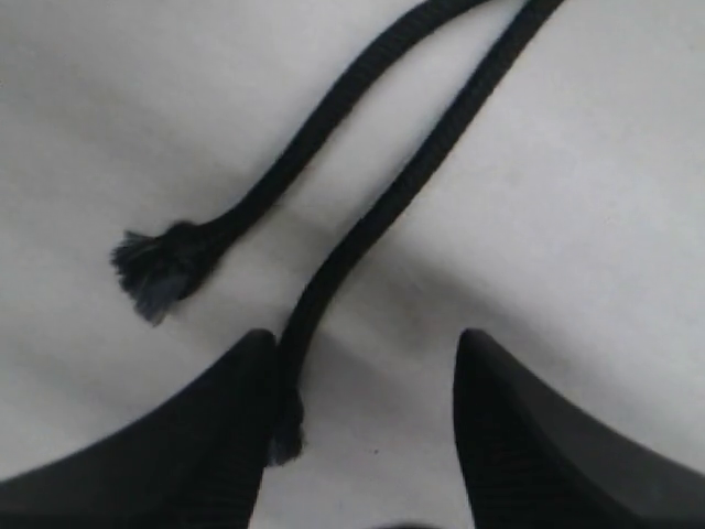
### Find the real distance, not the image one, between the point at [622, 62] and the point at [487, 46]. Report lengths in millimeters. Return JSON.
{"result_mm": 32}

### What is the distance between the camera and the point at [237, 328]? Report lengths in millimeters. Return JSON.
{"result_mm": 145}

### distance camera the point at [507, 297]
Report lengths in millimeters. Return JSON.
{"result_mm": 140}

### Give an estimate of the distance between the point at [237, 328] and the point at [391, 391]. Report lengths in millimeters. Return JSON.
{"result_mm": 45}

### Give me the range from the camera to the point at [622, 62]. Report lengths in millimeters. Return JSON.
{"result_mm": 131}

